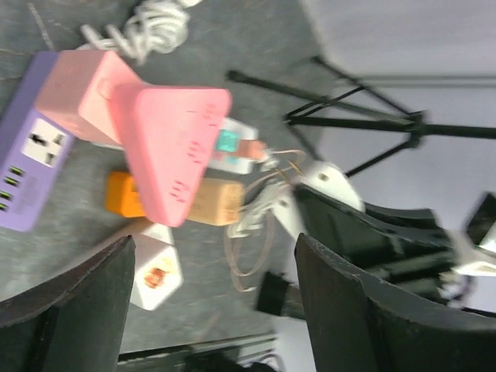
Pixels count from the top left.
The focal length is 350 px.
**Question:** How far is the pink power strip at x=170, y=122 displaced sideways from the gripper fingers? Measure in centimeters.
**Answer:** 4.0 centimeters left

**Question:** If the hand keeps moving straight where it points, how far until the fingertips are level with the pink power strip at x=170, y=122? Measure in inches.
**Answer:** ~6.3 inches

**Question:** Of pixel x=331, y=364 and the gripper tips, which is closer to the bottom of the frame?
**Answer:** pixel x=331, y=364

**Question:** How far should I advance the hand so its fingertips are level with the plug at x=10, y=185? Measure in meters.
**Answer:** ~0.110 meters

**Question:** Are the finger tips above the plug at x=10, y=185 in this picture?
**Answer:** no

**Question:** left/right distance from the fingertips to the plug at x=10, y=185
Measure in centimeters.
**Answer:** 17.0 centimeters left

